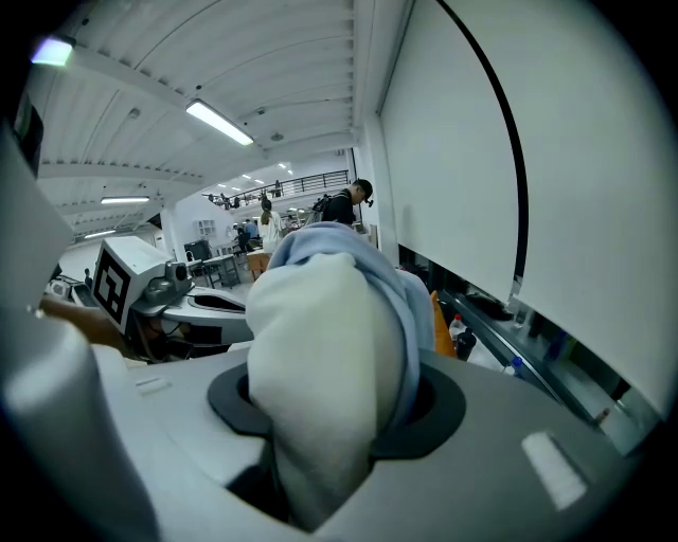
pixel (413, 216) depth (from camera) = 1.474 metres
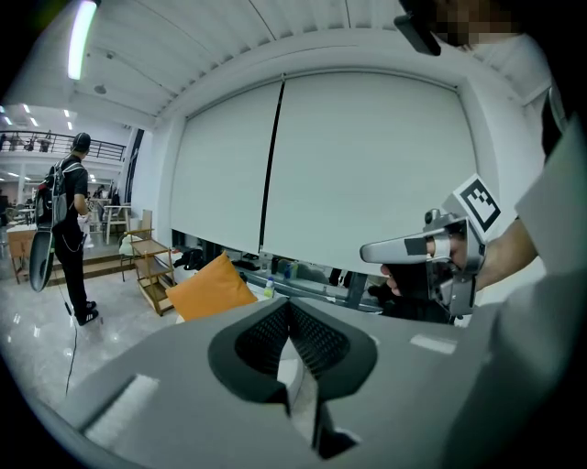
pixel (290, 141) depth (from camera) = 1.025 metres
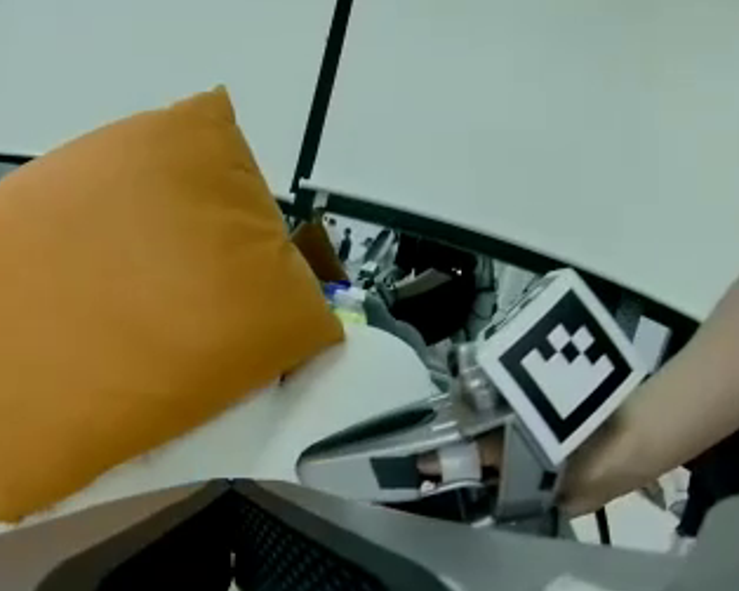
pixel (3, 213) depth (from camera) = 0.237 metres
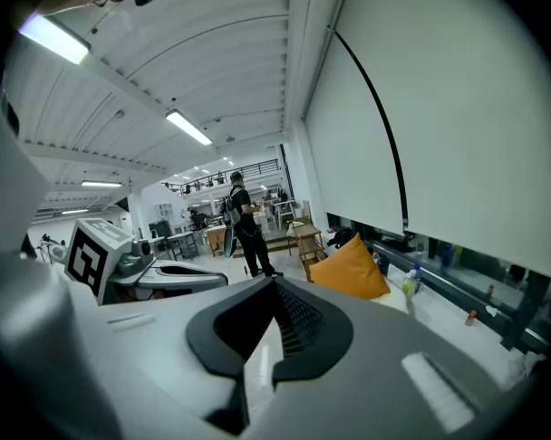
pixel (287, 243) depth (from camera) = 3.301 metres
